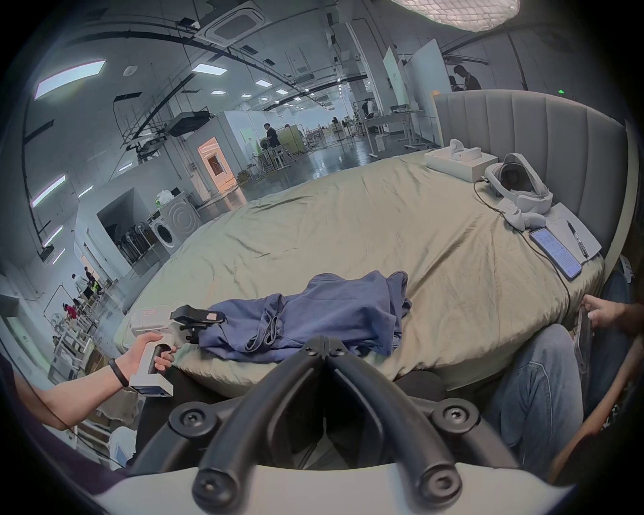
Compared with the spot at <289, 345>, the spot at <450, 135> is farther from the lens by 19 inches.
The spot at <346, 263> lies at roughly 17 inches from the camera.
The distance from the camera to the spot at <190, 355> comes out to 14 inches.
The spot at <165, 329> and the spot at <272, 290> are 10 inches apart.
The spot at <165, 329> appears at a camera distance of 11 inches.
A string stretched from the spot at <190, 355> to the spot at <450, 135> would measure 58 inches.
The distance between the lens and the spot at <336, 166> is 139 inches.
